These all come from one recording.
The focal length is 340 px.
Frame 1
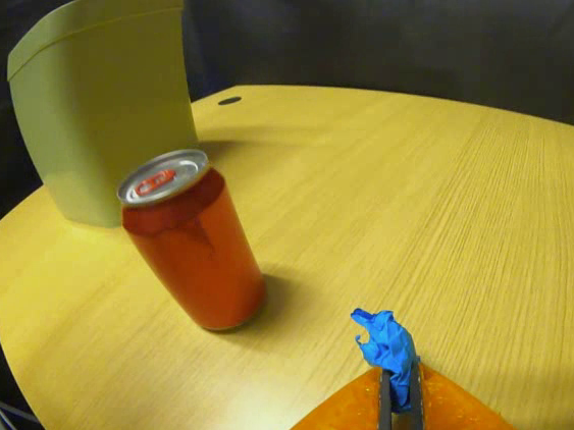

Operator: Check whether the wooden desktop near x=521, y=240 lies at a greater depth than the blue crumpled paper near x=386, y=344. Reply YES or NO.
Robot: YES
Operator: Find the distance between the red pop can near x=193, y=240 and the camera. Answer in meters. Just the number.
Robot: 0.161
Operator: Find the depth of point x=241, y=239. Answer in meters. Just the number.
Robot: 0.191
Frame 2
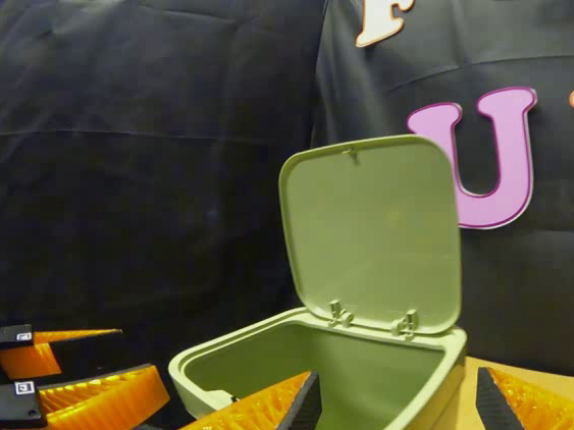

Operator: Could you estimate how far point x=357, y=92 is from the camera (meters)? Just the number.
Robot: 0.880
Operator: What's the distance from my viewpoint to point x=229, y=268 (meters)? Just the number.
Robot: 0.866
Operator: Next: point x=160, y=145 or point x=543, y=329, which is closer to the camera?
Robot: point x=543, y=329
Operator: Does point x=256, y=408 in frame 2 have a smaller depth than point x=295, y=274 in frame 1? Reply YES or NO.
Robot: YES
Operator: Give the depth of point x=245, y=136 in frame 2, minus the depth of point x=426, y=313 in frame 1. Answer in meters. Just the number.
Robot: 0.689
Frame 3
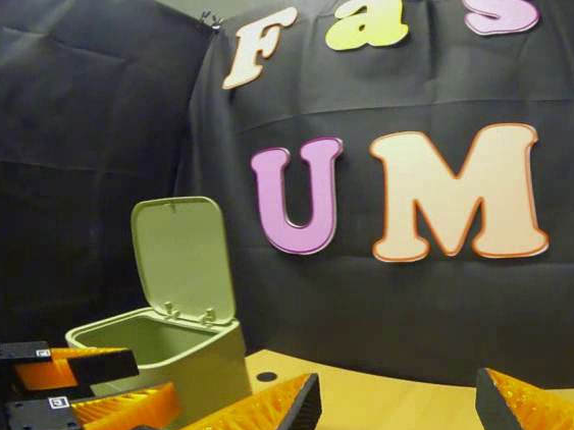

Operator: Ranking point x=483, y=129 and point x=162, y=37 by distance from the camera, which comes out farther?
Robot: point x=162, y=37
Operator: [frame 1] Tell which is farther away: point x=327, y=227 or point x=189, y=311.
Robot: point x=327, y=227
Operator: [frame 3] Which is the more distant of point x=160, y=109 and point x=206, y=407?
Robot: point x=160, y=109
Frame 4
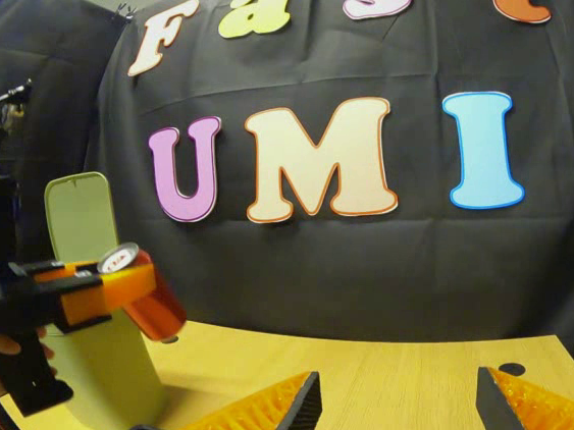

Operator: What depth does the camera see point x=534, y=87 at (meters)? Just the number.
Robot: 0.549
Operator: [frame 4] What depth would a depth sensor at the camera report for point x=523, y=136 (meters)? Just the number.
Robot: 0.568
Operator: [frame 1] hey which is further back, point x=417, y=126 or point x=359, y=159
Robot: point x=417, y=126
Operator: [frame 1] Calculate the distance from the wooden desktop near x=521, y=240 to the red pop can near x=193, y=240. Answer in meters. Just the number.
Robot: 0.242
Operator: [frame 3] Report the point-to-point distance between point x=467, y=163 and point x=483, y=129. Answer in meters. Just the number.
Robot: 0.095
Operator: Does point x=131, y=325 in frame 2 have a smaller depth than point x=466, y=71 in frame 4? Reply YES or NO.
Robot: NO
